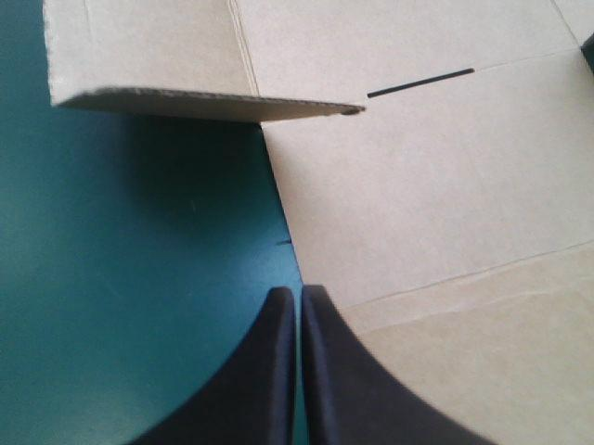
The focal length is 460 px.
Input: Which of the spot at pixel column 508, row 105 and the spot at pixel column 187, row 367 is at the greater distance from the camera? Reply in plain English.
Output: Between the spot at pixel column 508, row 105 and the spot at pixel column 187, row 367, the object deeper in the scene is the spot at pixel column 508, row 105.
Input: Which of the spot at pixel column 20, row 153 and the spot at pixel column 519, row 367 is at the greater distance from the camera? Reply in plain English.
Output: Between the spot at pixel column 20, row 153 and the spot at pixel column 519, row 367, the object deeper in the scene is the spot at pixel column 20, row 153.
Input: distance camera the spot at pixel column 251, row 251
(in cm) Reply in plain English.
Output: The estimated depth of the spot at pixel column 251, row 251 from the camera is 22.3 centimetres.
